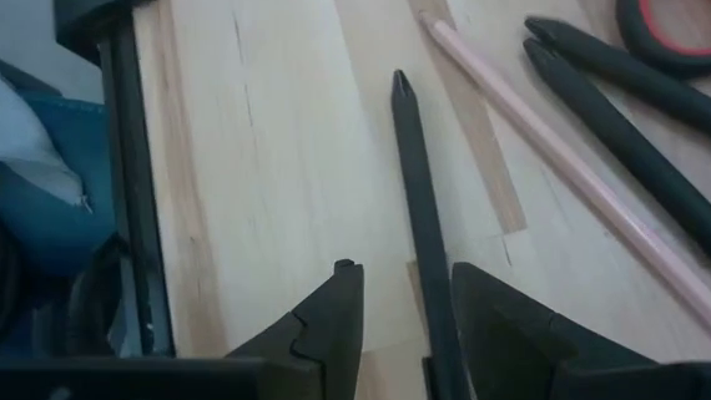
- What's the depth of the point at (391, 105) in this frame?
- 6.2 in
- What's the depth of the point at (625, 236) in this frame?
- 4.9 in
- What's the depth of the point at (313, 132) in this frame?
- 6.5 in
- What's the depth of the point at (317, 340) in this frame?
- 2.5 in
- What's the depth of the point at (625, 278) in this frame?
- 4.9 in
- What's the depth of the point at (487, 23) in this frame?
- 6.0 in
